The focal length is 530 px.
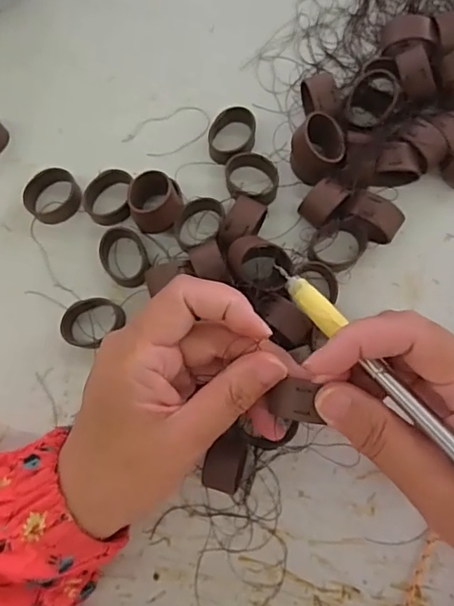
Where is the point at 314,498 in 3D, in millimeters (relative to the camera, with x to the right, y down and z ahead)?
(51, 112, 310)

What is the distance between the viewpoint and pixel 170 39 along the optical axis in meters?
0.368

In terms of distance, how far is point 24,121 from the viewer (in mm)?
358

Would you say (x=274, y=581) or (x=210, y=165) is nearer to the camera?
(x=274, y=581)

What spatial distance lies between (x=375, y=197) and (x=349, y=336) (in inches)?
5.20

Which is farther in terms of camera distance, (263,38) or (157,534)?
(263,38)

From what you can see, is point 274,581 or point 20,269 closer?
point 274,581

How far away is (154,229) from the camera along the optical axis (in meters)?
0.324

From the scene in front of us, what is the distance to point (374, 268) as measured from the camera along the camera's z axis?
334mm

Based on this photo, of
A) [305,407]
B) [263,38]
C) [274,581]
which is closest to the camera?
[305,407]

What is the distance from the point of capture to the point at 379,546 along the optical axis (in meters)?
0.305

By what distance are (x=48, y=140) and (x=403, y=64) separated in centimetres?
23.9

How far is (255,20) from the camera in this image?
36.7 centimetres

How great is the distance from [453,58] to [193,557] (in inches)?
13.34

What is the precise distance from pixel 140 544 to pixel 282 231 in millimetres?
205

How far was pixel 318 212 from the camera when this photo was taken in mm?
315

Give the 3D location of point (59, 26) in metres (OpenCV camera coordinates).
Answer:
(-0.120, -0.200, 0.370)

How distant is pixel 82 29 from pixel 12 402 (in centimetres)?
26.1

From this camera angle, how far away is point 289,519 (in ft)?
1.008

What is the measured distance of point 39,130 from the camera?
357 mm

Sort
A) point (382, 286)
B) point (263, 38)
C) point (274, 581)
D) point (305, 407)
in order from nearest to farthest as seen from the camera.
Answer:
1. point (305, 407)
2. point (274, 581)
3. point (382, 286)
4. point (263, 38)

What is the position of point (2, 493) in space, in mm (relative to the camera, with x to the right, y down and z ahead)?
(-100, 85, 240)
